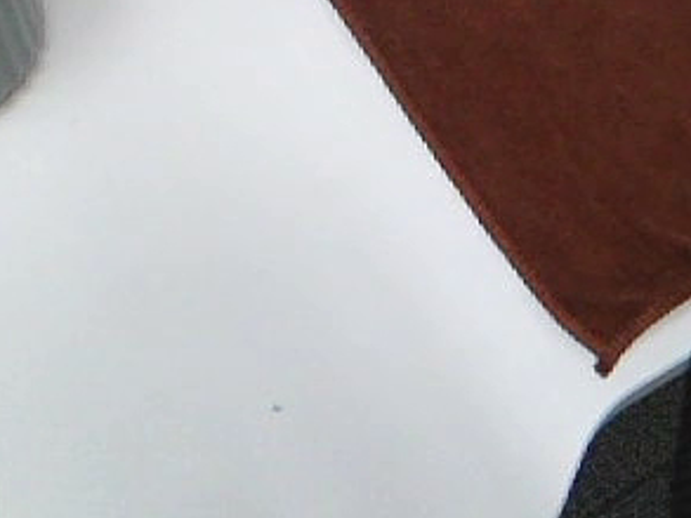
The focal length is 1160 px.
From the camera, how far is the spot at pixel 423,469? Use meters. 0.360 meters
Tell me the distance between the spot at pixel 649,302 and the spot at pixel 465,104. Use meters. 0.094 meters
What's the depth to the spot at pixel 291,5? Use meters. 0.435 meters
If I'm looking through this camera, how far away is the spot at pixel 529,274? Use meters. 0.385 meters
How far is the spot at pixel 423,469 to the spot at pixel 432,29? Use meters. 0.164 meters
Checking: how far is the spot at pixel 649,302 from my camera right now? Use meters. 0.381 meters
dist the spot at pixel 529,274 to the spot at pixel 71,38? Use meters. 0.191 meters
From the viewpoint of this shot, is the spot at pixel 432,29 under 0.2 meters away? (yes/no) No
